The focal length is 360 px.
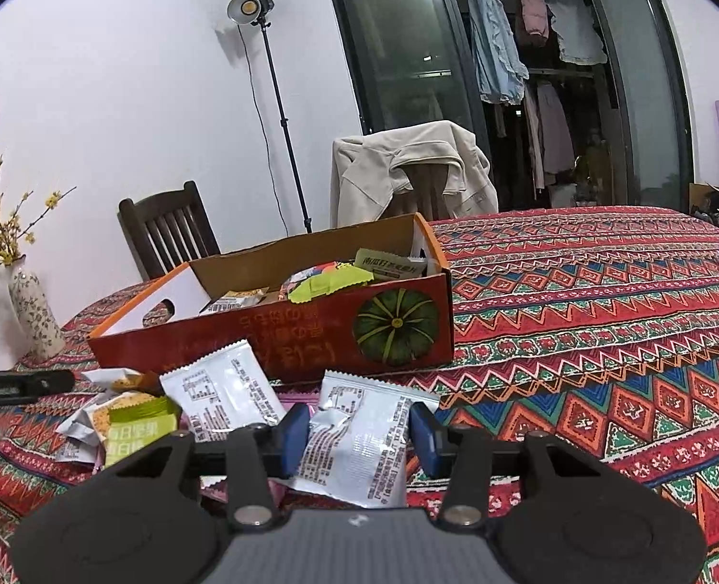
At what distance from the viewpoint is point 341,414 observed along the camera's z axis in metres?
0.131

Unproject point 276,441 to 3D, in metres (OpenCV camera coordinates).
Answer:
(-0.023, 0.041, 0.090)

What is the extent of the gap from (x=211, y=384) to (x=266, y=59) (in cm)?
197.2

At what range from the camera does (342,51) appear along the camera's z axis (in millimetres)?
1672

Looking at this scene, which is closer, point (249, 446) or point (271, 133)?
point (249, 446)

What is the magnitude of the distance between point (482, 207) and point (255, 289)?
3.007 feet

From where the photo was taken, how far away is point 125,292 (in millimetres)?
753

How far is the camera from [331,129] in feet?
5.906

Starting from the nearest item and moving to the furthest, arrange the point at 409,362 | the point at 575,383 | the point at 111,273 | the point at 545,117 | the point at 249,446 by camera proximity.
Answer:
the point at 249,446 → the point at 575,383 → the point at 409,362 → the point at 111,273 → the point at 545,117

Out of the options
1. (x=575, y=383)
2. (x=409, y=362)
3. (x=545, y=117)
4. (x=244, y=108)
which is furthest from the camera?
(x=545, y=117)

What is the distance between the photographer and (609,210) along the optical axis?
23.17 inches

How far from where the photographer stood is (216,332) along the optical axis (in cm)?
24.6

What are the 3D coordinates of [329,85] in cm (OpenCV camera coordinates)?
(-16.0, -114.2, 172.3)

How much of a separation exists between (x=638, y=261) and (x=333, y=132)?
5.728 feet

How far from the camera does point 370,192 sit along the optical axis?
3.857ft

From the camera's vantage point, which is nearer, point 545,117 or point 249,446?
point 249,446

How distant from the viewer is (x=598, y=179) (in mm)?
3092

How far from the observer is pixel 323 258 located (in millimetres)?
457

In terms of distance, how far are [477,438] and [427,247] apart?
0.800ft

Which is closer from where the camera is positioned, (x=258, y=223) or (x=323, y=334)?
(x=323, y=334)

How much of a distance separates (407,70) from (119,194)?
1701mm

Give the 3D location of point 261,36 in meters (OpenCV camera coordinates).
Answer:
(-0.526, -1.421, 1.537)

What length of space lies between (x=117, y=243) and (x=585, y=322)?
104.9 cm
